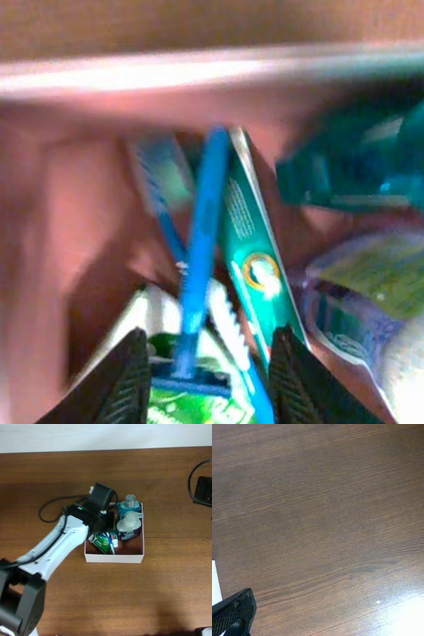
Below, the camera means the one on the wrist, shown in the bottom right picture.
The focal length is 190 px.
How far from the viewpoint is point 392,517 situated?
37.8 cm

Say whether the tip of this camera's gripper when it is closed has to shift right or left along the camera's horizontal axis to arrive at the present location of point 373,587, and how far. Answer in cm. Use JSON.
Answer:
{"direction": "right", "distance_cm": 9.2}

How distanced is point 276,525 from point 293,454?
150mm

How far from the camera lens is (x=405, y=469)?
0.394m

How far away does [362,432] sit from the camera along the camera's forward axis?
1.340ft

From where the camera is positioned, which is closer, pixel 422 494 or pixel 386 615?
pixel 386 615

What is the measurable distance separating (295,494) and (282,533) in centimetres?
7.9

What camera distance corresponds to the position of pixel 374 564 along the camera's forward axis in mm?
364

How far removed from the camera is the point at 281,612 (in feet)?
1.164

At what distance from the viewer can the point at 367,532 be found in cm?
37.4

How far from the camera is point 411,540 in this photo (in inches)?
14.56

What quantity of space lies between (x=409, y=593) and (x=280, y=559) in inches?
10.16

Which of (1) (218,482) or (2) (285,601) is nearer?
(2) (285,601)

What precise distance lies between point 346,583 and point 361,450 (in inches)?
11.06

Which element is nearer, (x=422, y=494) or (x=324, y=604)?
(x=324, y=604)

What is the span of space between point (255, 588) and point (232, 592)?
3.8 centimetres

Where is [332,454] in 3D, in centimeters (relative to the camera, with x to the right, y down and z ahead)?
(3.2, -15.9, 40.0)

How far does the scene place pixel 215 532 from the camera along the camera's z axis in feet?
1.239

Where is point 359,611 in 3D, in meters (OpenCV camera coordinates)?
(0.079, 0.154, 0.352)

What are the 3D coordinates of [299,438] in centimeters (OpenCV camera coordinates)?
(-3.7, -19.0, 40.6)

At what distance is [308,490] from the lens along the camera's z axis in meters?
0.388

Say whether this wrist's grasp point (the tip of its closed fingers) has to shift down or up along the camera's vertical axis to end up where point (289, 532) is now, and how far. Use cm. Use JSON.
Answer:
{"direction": "up", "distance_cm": 3.0}

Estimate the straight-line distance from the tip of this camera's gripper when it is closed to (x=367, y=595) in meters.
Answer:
0.289

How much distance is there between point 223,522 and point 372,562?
0.289 m

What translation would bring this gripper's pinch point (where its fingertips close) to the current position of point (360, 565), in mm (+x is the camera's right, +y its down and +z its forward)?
(68, 34, 271)
